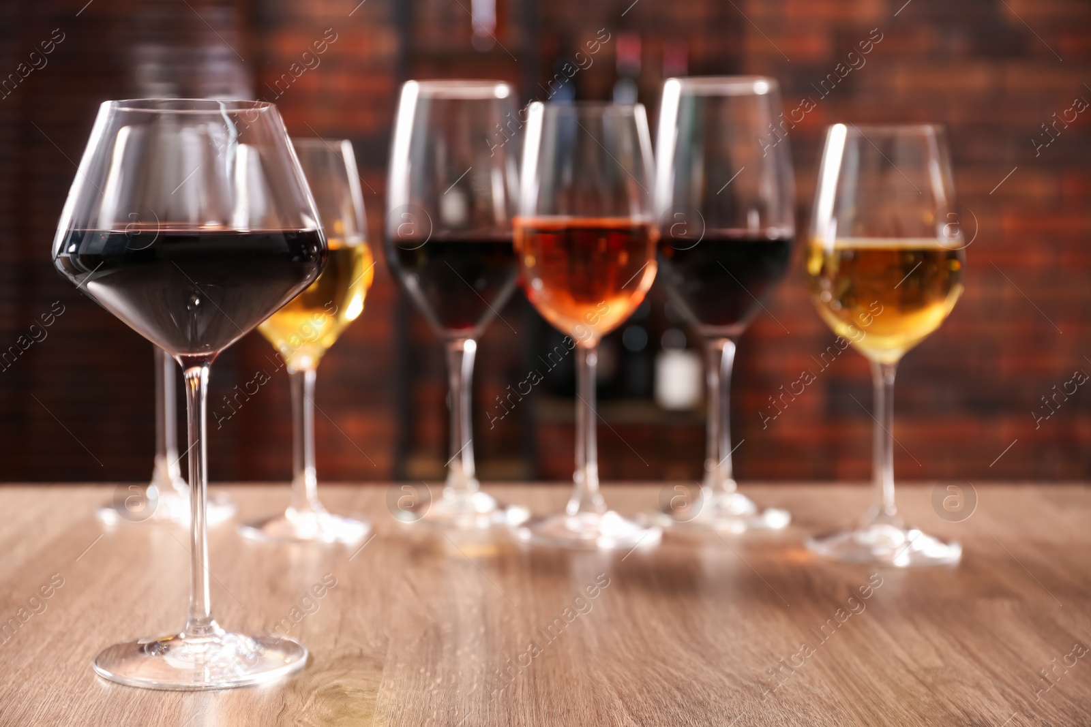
the glass of white wine at (886, 294) compared to the glass foot base at (200, 661), nearer ... The glass foot base
estimated depth of the white wine at (885, 290) ... 0.920 metres
the white wine at (885, 290) physical width ... 0.074 metres
the glass of red wine at (192, 296) grasp width ... 0.089 metres
width (the glass of white wine at (886, 294)) ... 0.074 metres
the glass of white wine at (886, 294) end-to-end length ... 0.213 metres
the clear glass stem at (198, 505) real-world length ... 0.103 metres
